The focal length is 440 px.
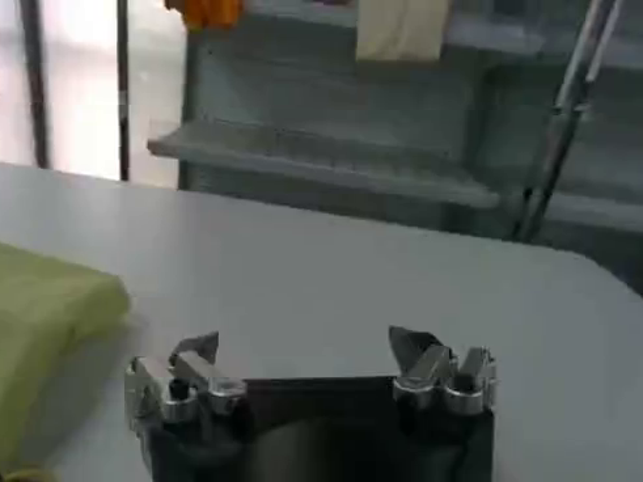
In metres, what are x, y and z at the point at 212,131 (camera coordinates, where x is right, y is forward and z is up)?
(-0.327, 1.289, 0.327)

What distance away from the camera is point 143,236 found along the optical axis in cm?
43.0

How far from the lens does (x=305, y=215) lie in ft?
1.87

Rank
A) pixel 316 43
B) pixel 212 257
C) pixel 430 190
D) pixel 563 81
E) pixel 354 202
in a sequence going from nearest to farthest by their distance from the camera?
pixel 212 257 < pixel 563 81 < pixel 430 190 < pixel 316 43 < pixel 354 202

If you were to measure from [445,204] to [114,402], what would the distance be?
1.36 metres

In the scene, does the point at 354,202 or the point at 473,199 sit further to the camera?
the point at 354,202

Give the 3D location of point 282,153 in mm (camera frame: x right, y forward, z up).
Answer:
(-107, 1162, 232)

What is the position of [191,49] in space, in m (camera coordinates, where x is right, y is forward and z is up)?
(-0.410, 1.351, 0.604)

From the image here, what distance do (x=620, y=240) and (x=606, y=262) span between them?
0.286 feet

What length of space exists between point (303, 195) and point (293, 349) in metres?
1.21

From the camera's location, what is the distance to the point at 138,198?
52.7 centimetres

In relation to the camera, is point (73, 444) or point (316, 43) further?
point (316, 43)

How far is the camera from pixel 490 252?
1.808 feet

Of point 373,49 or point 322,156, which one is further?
point 322,156

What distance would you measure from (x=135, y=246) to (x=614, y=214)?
1.22 meters

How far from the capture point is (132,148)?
5.586 ft

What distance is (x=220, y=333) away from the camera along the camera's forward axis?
0.30m

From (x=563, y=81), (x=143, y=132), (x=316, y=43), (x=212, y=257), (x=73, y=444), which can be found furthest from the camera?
(x=143, y=132)

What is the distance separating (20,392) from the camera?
0.21 m

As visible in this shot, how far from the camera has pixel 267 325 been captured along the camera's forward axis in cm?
32.4

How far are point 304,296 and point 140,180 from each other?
5.182ft

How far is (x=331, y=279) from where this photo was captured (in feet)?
1.35

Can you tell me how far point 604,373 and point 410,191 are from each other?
0.81 meters
